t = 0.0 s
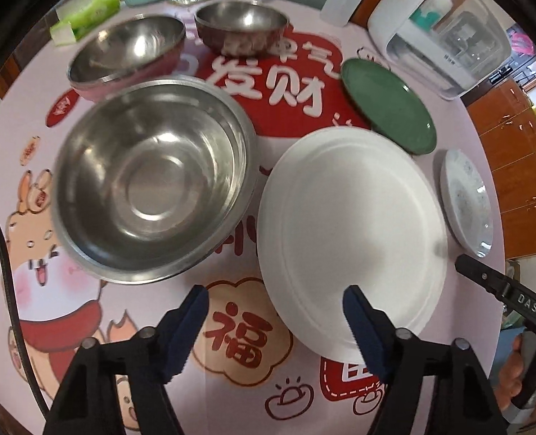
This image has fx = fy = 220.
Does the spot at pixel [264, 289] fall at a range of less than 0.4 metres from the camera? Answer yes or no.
Yes.
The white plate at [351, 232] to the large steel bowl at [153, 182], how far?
Estimated: 0.179 metres.
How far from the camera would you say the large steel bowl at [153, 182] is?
0.165 metres or so.
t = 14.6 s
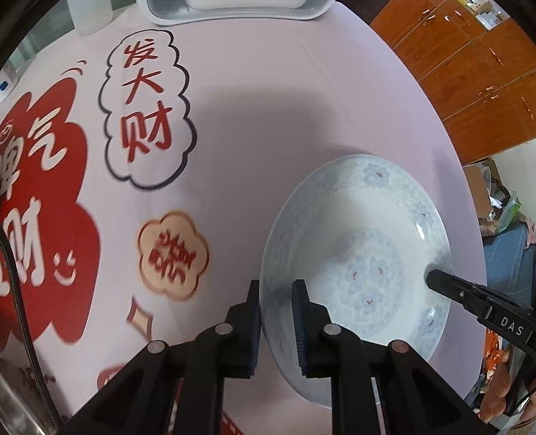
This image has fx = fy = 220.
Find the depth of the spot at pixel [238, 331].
0.079 metres from the camera.
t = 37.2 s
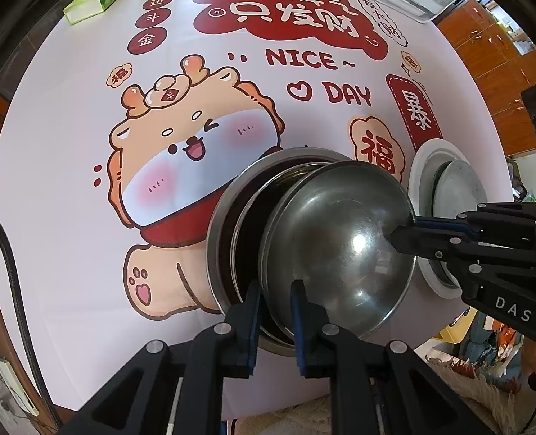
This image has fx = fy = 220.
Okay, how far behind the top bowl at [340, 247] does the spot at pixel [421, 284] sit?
About 0.091 metres.
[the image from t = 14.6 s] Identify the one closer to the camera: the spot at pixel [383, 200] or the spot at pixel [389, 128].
It's the spot at pixel [383, 200].
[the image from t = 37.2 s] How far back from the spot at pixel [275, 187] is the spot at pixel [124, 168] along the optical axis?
The spot at pixel [124, 168] is farther by 0.042 metres.
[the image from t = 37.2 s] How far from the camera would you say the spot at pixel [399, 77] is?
Roughly 0.257 metres.
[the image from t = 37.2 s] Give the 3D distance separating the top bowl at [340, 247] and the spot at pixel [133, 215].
About 0.170 metres, straight-line.
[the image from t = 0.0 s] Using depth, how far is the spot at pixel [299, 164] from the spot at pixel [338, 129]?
My estimate is 0.059 metres.
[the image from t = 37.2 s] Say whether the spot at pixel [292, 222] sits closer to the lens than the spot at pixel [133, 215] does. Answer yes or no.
Yes.
